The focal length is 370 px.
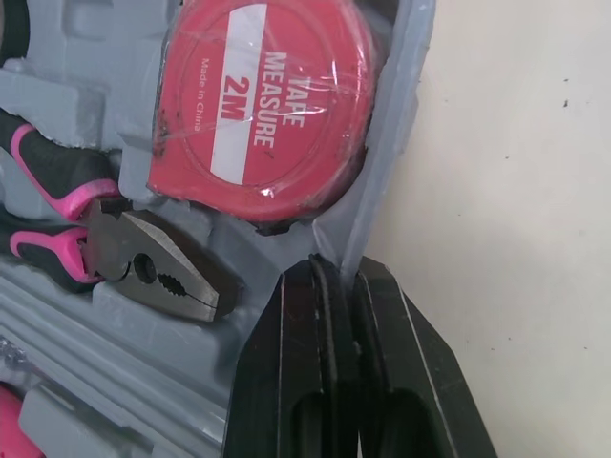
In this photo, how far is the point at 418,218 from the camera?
0.322 ft

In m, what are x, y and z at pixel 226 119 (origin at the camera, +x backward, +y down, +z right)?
(-0.087, -0.027, -0.018)

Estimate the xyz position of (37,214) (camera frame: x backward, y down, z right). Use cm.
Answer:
(-14.1, -0.8, -10.1)

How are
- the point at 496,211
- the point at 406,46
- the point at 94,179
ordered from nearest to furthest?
1. the point at 406,46
2. the point at 496,211
3. the point at 94,179

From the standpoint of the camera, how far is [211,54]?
0.085 meters

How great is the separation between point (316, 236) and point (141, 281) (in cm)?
5.6

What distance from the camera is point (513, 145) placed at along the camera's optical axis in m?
0.091

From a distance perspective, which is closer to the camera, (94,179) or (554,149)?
(554,149)

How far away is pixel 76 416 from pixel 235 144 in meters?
0.112

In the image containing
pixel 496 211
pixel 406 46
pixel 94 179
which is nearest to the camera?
pixel 406 46

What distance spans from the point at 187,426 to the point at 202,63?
9.6 centimetres

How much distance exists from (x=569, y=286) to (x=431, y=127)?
5.1 centimetres

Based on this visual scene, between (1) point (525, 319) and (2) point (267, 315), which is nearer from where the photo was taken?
(2) point (267, 315)

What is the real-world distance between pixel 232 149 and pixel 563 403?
102 mm

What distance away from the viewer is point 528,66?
88 mm

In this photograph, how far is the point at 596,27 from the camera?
0.084 metres

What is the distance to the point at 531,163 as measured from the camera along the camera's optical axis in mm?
90

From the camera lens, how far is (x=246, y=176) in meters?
0.088

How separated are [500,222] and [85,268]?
5.01 inches

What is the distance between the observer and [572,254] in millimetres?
89

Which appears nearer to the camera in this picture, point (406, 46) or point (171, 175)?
point (406, 46)

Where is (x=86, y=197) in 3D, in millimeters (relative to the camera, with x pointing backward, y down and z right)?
(-119, -12, -70)

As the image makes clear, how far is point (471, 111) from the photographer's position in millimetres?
92
